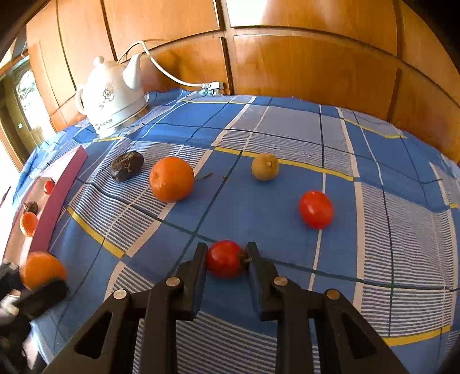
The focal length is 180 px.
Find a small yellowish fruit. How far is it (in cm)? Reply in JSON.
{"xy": [265, 167], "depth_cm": 15.2}
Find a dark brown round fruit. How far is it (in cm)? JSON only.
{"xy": [127, 166], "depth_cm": 17.3}
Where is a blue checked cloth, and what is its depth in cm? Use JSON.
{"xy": [259, 207], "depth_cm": 14.6}
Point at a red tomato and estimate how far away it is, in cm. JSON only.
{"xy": [226, 259], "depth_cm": 10.2}
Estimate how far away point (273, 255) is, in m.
0.118
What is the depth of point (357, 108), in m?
0.266
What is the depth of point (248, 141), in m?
0.209
